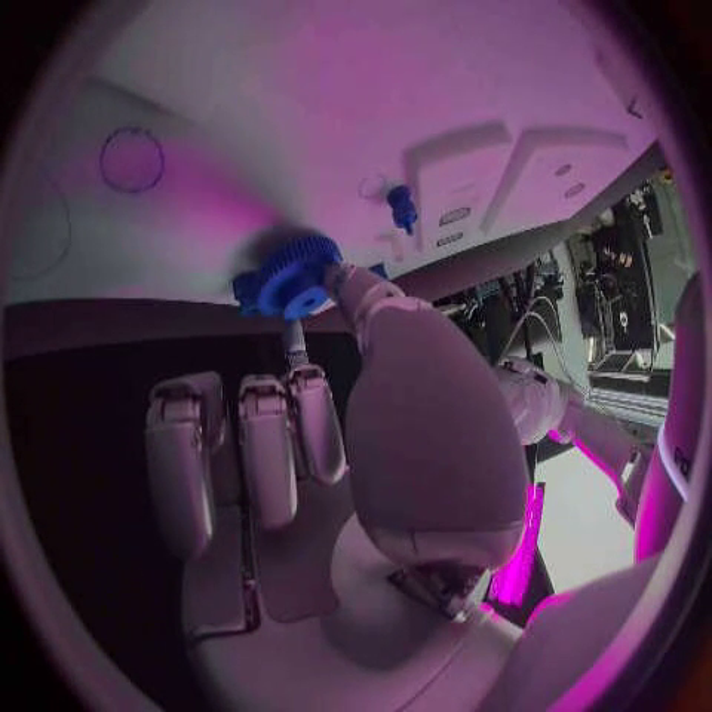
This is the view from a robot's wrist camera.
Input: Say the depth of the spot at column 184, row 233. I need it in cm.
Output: about 6.8 centimeters
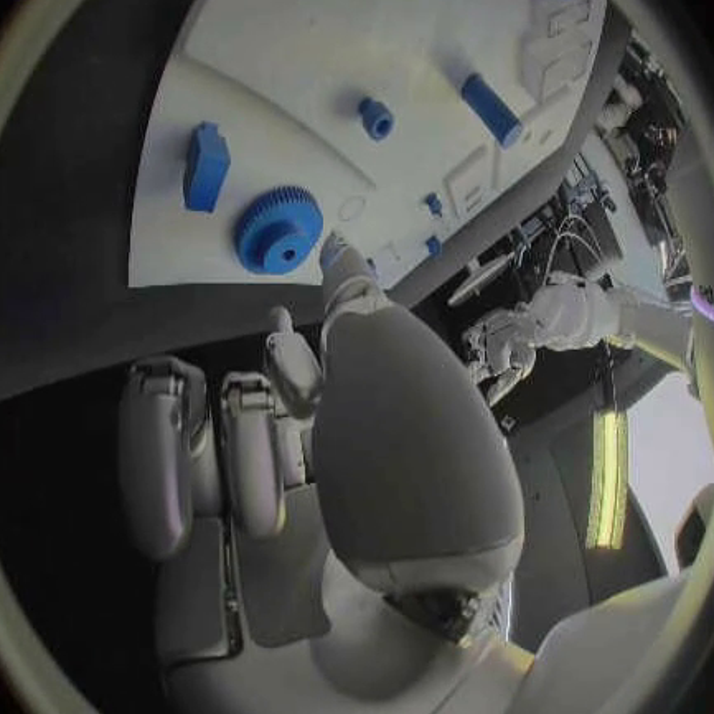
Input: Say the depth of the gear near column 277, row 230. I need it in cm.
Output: about 11.7 centimeters
